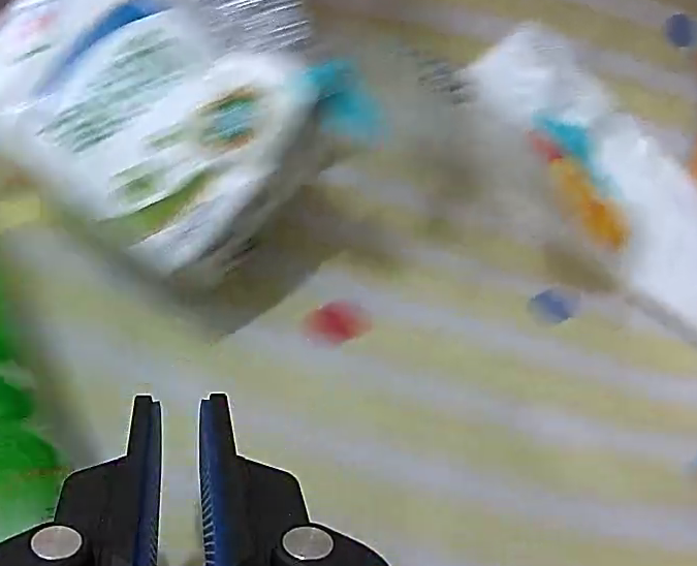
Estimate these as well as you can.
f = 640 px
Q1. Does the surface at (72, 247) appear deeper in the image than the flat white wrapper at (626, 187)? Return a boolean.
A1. false

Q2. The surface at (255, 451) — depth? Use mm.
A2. Roughly 168 mm.

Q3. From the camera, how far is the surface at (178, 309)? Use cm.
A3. 19.2 cm, roughly.

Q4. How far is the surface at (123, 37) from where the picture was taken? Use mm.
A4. Its depth is about 178 mm.

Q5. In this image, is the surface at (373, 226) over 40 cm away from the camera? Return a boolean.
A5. false

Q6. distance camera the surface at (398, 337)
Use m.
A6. The surface at (398, 337) sits about 0.200 m away.

